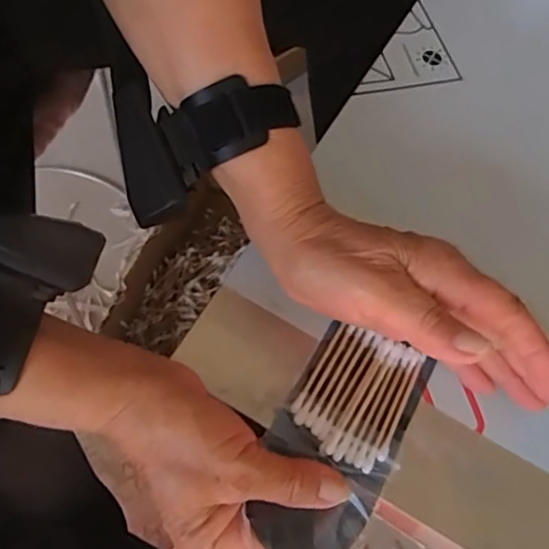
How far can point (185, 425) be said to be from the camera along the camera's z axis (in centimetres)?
25.2

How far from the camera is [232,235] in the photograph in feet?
2.75

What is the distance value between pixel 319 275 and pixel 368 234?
0.03 meters

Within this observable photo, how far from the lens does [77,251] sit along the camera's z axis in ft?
0.90

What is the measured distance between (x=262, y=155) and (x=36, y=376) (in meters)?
0.14

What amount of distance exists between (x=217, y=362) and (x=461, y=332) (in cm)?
12.7

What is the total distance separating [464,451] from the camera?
0.31 metres

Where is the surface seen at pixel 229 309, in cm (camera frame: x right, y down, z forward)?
(-2.6, 2.0, 33.2)

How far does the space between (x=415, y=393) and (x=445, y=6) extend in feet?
1.06

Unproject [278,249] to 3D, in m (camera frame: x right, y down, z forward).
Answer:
(0.001, -0.012, 0.282)

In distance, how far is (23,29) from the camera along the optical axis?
405 mm

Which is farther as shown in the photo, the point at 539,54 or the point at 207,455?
the point at 539,54

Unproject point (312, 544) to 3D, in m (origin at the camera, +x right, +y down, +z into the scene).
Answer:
(0.017, 0.125, 0.273)

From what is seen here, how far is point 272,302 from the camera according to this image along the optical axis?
1.091 ft

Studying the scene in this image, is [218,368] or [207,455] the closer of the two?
[207,455]

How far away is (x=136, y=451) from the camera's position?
257 millimetres

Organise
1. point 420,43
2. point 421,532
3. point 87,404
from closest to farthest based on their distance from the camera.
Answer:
point 87,404 < point 421,532 < point 420,43

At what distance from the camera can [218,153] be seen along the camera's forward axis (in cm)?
28.6

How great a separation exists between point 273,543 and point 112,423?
9.1cm

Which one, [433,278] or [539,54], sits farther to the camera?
[539,54]

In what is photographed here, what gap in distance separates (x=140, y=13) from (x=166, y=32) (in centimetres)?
1.5

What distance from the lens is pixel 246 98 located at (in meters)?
0.28

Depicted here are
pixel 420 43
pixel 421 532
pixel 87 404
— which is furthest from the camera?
pixel 420 43
